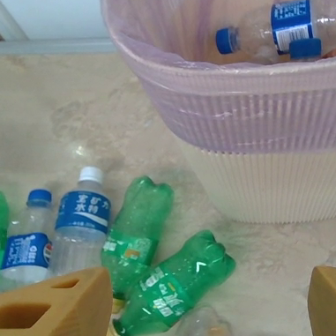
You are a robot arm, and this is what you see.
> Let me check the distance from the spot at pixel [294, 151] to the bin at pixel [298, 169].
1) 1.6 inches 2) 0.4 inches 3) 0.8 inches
1
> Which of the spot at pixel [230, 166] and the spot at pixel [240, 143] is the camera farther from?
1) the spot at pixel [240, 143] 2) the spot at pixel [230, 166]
2
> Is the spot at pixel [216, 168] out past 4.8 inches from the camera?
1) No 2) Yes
2
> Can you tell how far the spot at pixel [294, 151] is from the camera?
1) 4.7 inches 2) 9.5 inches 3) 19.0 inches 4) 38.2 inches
2
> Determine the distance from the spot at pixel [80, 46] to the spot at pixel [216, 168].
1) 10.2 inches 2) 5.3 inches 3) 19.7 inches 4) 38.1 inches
3
